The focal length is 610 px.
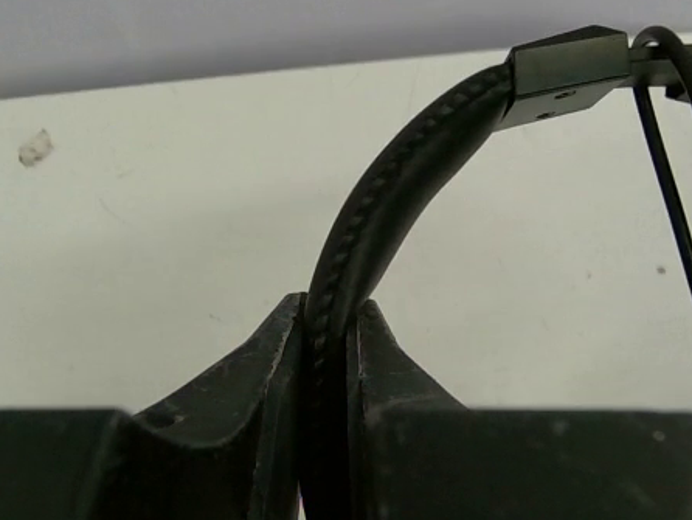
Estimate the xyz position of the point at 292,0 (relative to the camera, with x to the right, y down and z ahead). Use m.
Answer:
(-0.040, -0.193, 0.449)

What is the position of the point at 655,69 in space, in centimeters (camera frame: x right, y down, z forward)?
(6.9, -4.2, 13.2)

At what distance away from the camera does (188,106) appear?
472mm

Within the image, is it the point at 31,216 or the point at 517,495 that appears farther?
the point at 31,216

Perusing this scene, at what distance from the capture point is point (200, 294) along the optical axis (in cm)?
41.2

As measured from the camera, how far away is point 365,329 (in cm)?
11.1

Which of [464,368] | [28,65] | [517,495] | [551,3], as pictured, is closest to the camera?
[517,495]

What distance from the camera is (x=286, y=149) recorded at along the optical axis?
461 millimetres

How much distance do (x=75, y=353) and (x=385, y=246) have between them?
333 mm

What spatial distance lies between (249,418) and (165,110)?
43.8 centimetres

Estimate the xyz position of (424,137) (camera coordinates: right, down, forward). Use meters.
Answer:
(0.016, -0.024, 0.120)

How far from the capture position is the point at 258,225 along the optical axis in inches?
17.10

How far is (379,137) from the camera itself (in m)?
0.47

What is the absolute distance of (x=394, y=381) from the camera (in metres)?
0.09

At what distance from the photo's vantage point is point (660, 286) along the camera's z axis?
0.43 meters

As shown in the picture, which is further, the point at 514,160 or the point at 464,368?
the point at 514,160

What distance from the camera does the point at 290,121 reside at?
1.548 ft

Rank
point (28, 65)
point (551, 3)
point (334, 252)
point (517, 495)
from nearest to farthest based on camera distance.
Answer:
1. point (517, 495)
2. point (334, 252)
3. point (28, 65)
4. point (551, 3)

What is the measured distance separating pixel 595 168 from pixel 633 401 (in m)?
0.18

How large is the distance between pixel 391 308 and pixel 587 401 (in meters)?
0.14

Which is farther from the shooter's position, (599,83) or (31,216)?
(31,216)

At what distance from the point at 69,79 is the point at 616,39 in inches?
18.18

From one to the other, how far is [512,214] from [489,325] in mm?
89
